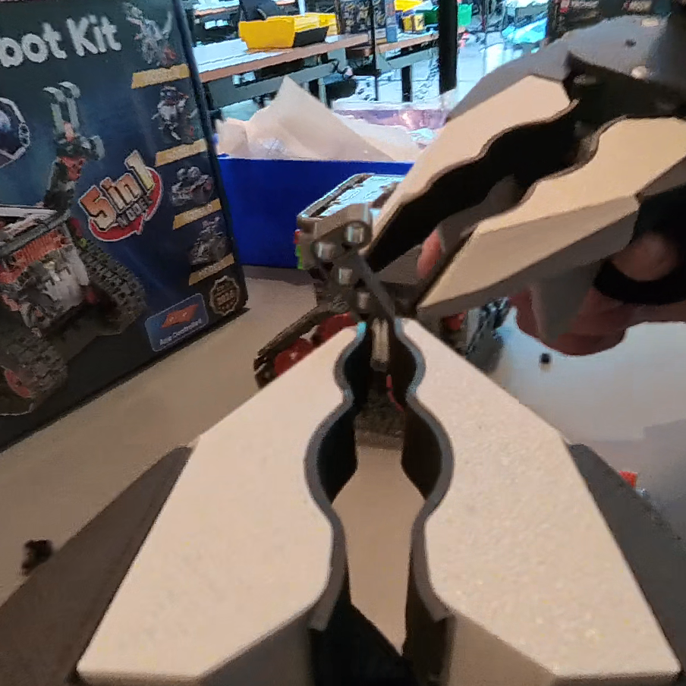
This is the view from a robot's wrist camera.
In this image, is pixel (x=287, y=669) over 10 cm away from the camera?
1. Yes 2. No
2
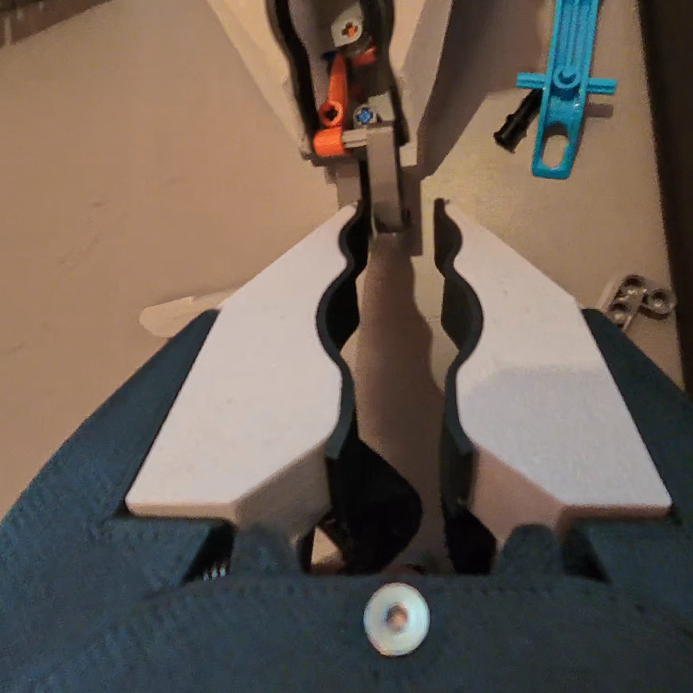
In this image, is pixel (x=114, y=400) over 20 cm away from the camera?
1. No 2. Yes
1
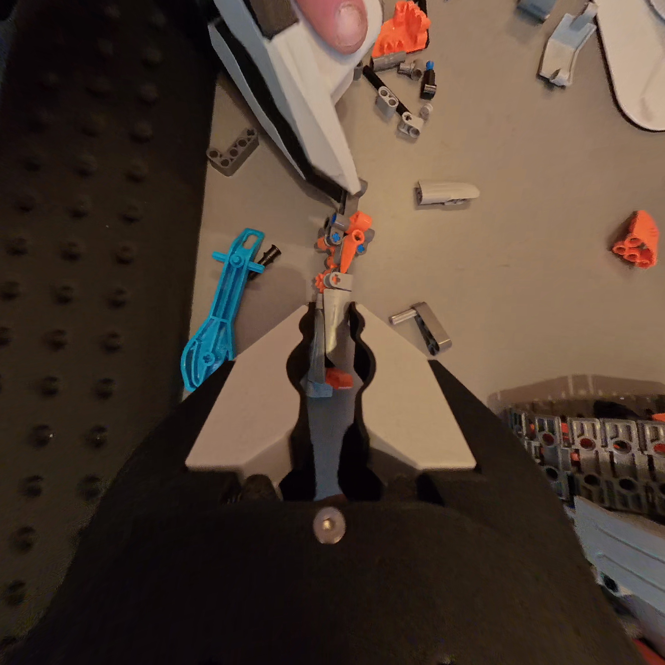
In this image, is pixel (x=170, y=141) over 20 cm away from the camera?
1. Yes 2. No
2
